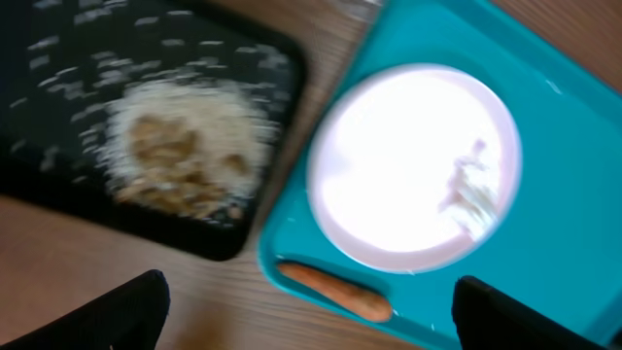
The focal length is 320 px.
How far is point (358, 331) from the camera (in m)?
0.35
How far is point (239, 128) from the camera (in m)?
0.27
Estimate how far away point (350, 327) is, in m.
0.34
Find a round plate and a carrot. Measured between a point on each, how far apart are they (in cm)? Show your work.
Round plate: at (406, 122), depth ≈ 27.4 cm
Carrot: at (367, 304), depth ≈ 30.7 cm
Gap in the image plane ≈ 17.4 cm
Depth gap = 30.7 − 27.4 = 3.3 cm
Straight-line distance = √(gap in the image plane² + depth gap²) = √(17.4² + 3.3²) = 17.7 cm
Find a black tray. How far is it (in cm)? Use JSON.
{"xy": [44, 124], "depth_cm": 25.7}
